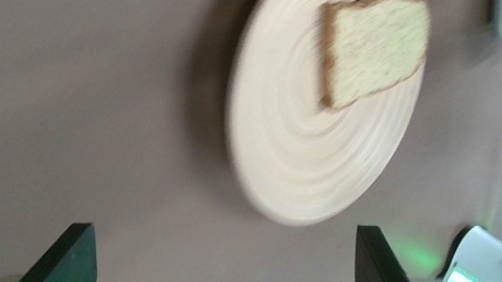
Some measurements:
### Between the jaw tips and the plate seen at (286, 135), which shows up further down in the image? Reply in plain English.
The jaw tips are further down in the image.

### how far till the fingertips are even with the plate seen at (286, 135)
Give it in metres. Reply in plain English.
The forward distance from the fingertips along the gripper's axis to the plate seen at (286, 135) is 0.281 metres.

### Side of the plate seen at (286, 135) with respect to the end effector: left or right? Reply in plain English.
To line up with the plate seen at (286, 135), the gripper must shift right.

